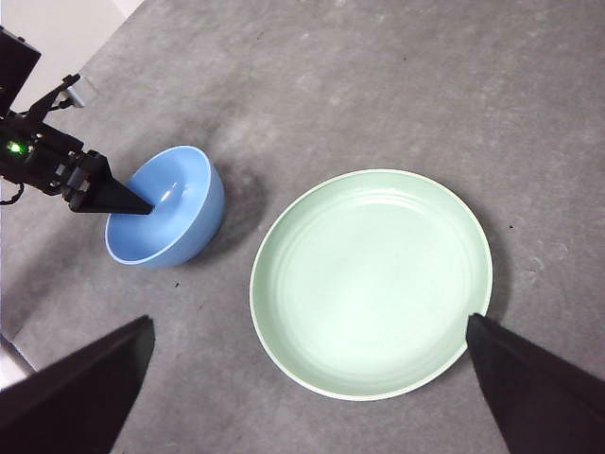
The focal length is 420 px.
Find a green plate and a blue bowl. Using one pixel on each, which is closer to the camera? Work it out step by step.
Green plate: pixel (372, 278), depth ≈ 36.7 cm
Blue bowl: pixel (165, 212), depth ≈ 48.4 cm
Compare the depths: 36.7 < 48.4
Answer: green plate
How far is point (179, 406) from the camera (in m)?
0.377
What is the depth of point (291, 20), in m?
0.606
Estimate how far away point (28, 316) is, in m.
0.499
